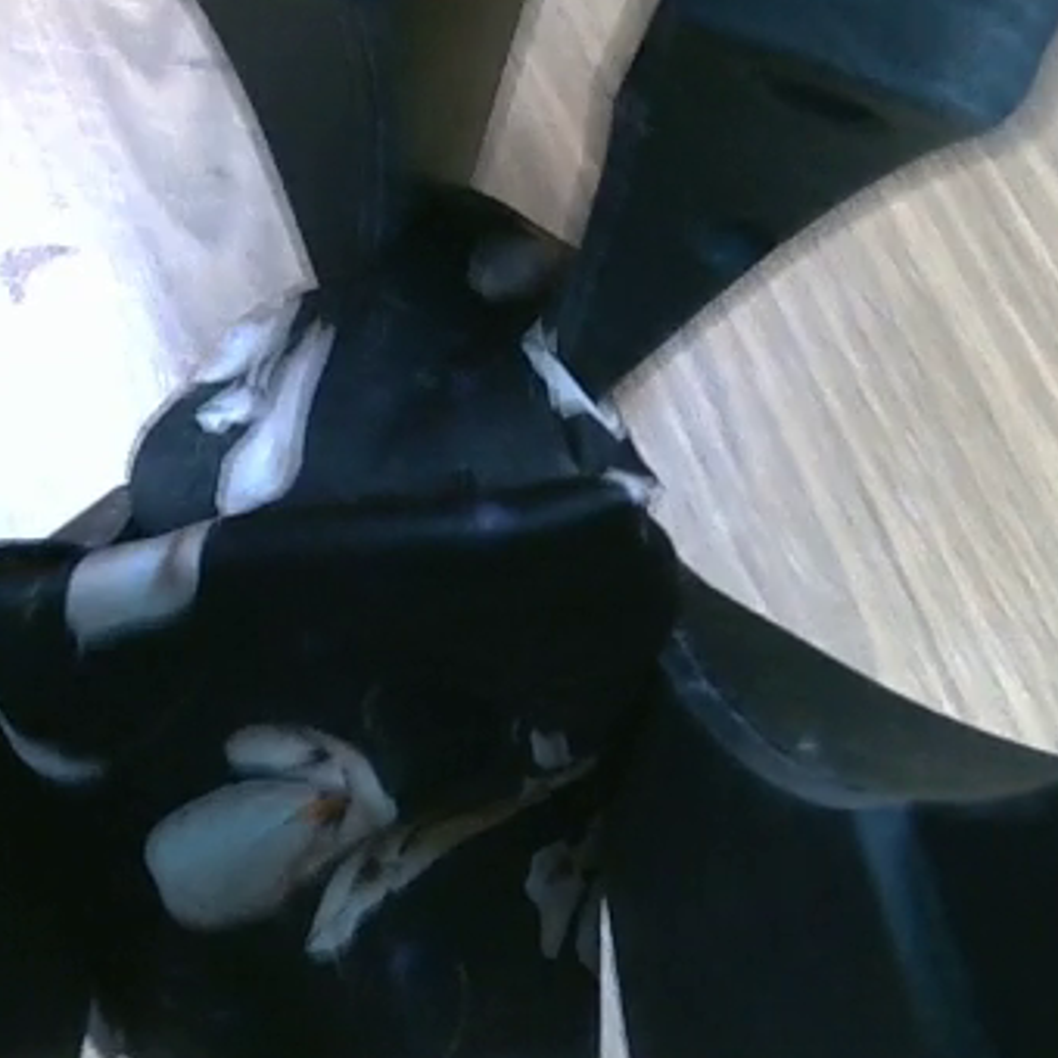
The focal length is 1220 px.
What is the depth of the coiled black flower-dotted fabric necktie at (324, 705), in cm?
9.7
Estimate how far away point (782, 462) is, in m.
0.208
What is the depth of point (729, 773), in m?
0.076
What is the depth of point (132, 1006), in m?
0.112
